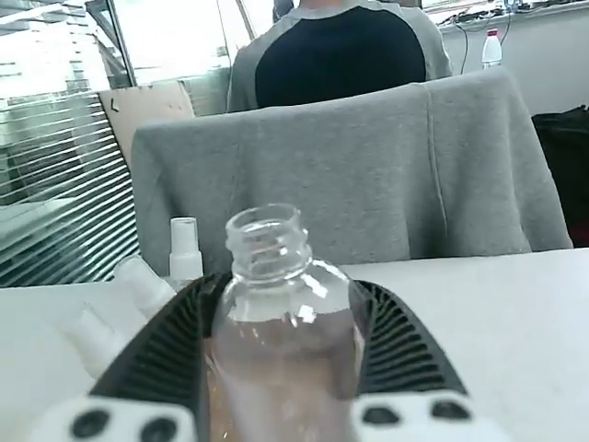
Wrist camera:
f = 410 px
- What's the distance from my viewpoint to the surface at <502, 273>, in cm? Number only.
= 46.5
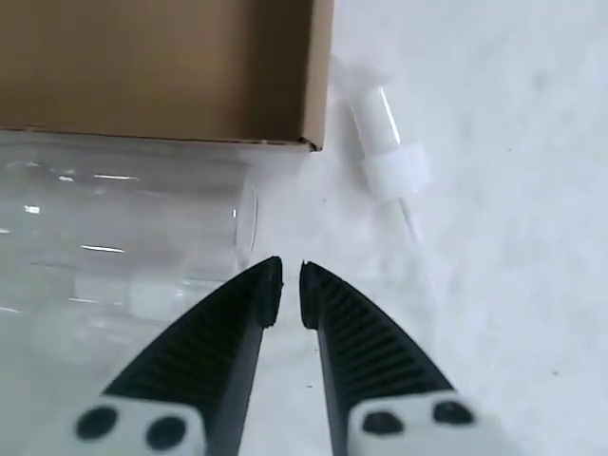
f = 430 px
- What's the distance from my viewpoint to the box at <191, 66>, in cm? Number only.
= 17.4
